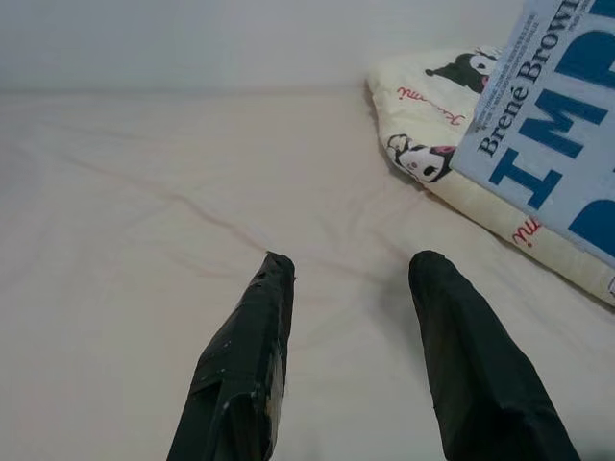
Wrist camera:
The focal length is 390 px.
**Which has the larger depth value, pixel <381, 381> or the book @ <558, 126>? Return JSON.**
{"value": "pixel <381, 381>"}

